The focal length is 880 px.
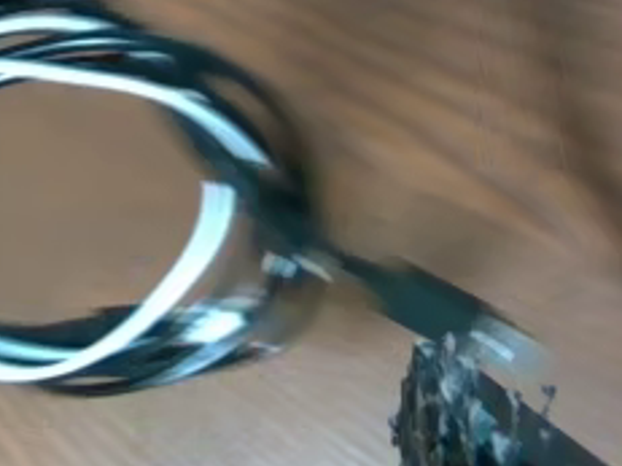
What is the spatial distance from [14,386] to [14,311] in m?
0.034

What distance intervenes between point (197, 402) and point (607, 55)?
0.629 ft

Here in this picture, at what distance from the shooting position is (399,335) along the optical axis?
320 millimetres

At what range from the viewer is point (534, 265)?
12.18 inches

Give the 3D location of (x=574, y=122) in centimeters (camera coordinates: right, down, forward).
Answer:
(8.6, -3.8, 31.6)

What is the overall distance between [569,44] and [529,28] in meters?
0.015

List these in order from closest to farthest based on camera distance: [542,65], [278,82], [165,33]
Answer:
[542,65]
[278,82]
[165,33]

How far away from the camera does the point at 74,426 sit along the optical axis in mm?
363

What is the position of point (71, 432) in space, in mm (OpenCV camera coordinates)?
(-100, 83, 363)

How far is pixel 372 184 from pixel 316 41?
0.069m

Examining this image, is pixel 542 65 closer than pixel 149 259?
Yes

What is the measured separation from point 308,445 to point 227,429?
33 millimetres

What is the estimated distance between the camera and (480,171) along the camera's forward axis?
1.062 feet

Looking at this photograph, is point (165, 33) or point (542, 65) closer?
point (542, 65)

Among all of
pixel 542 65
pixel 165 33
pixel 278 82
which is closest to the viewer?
pixel 542 65

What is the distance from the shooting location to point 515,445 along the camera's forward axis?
0.263 ft

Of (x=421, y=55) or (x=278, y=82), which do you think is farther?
(x=278, y=82)

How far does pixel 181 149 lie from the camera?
1.237 ft

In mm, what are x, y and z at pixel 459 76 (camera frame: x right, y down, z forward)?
(53, -58, 336)

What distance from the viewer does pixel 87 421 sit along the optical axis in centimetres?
36.1

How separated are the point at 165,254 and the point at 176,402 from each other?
0.061m

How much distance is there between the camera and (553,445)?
0.262ft

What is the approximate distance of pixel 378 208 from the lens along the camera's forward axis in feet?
1.099
